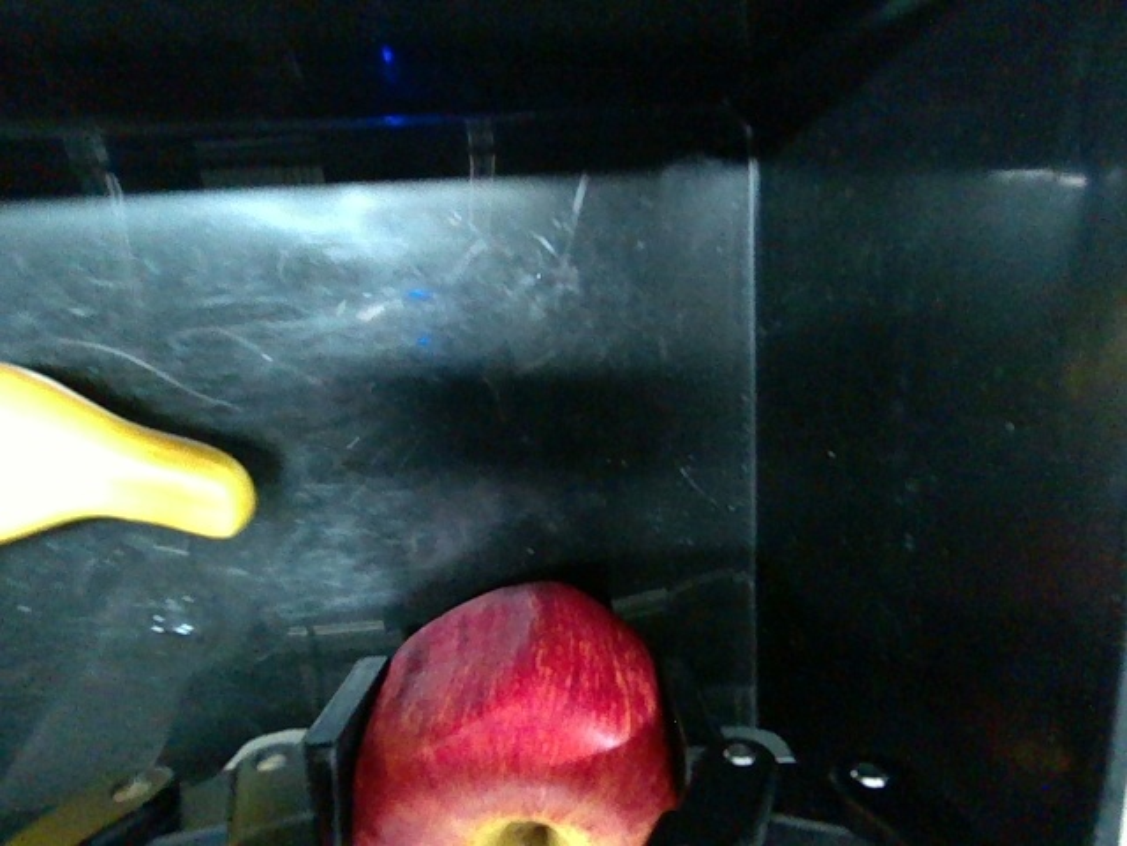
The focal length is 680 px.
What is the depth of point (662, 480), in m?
0.18
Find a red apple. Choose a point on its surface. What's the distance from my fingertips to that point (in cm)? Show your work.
Where the fingertips would meet: at (526, 688), depth ≈ 16.4 cm
Red apple: at (518, 723), depth ≈ 12.1 cm
Ahead = object depth - fingertip depth = 12.1 - 16.4 = -4.3 cm
Right of the fingertips ≈ 0.1 cm
Down from the fingertips ≈ -1.0 cm
Distance = √(ahead² + right² + down²) = √((-4.3)² + 0.1² + (-1.0)²) = 4.4 cm
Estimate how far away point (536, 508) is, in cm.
17.4
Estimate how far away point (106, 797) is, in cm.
10.1
